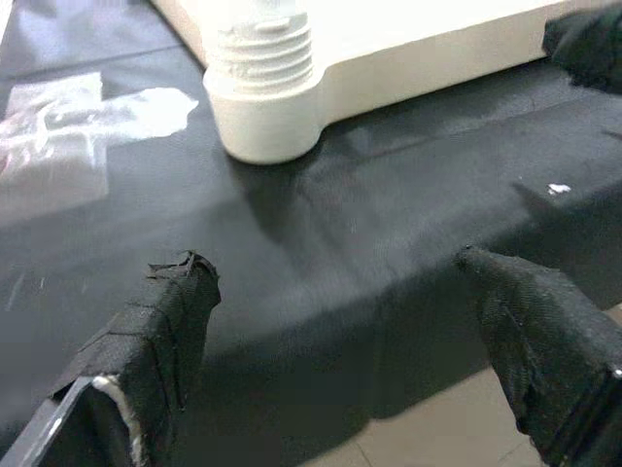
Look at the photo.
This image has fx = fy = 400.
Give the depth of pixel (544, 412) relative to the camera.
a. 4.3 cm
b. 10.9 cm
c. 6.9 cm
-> c. 6.9 cm
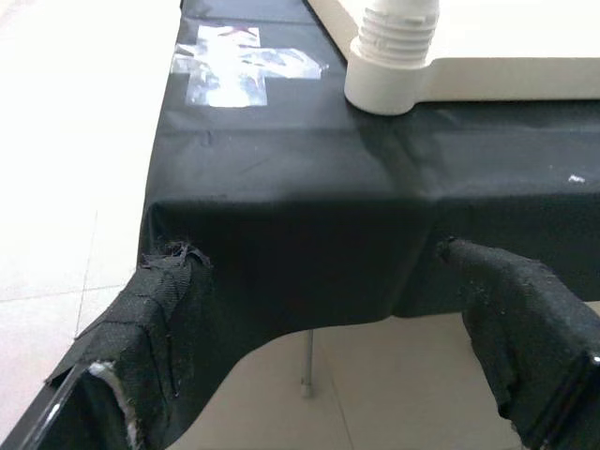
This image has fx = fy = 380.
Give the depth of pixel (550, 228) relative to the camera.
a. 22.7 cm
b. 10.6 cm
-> a. 22.7 cm
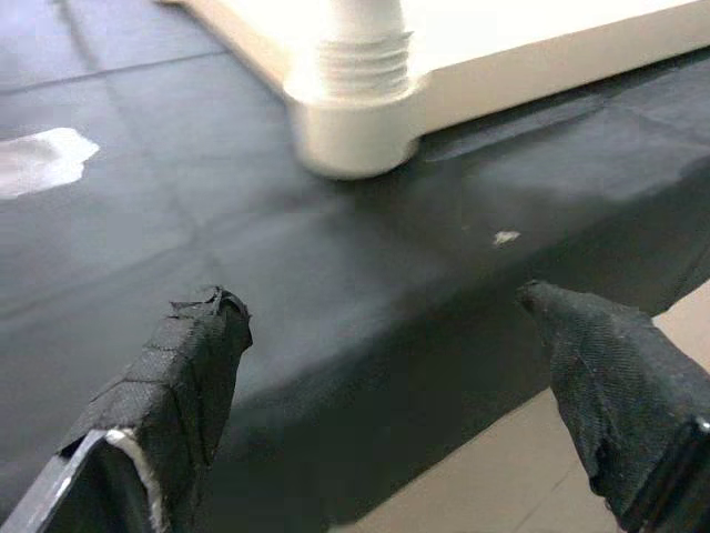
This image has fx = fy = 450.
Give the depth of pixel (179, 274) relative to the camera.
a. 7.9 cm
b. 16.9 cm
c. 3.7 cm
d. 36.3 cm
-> b. 16.9 cm
